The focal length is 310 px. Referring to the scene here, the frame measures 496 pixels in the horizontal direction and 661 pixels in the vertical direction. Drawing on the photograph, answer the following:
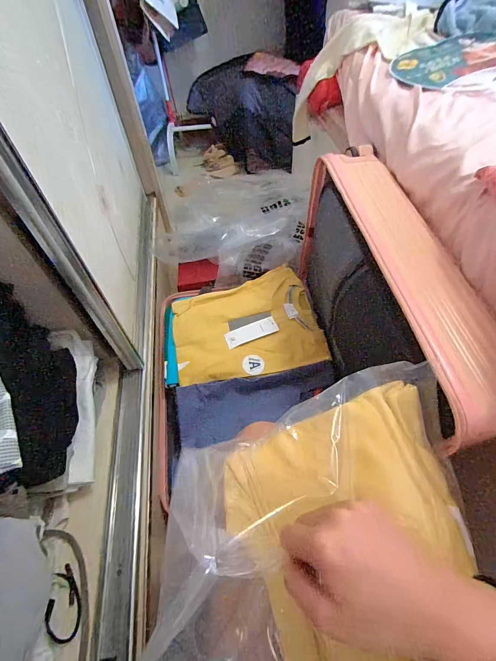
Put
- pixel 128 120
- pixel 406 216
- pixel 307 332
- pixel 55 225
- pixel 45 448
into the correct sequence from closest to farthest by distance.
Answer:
pixel 55 225, pixel 45 448, pixel 406 216, pixel 307 332, pixel 128 120

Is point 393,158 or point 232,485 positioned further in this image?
point 393,158

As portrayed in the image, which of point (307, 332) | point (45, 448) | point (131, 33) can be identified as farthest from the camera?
point (131, 33)

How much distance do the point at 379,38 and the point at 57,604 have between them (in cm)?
122.9

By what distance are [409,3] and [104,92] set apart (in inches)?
30.50

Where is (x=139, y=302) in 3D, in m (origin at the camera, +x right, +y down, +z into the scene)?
(-0.260, -0.067, 0.756)

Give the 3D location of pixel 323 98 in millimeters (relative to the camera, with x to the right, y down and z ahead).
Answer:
(207, -640, 865)

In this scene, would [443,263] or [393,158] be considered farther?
[393,158]

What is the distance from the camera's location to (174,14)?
1.35 metres

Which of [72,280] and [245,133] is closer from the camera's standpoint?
[72,280]

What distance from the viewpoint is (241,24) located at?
5.224 ft

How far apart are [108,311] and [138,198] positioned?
55.1cm

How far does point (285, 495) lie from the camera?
12.62 inches

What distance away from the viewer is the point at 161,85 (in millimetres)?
1585

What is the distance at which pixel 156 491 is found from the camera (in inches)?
22.63

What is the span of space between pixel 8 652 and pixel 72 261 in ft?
1.47

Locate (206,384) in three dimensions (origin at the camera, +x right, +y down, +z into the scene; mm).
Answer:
(-89, 117, 674)

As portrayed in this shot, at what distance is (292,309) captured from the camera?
0.76m

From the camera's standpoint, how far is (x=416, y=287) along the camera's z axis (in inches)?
16.59

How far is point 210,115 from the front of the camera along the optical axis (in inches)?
62.69

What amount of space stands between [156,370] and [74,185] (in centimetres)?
39.1

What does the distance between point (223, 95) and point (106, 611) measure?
1.94 metres

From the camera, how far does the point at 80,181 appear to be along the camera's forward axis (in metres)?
0.55
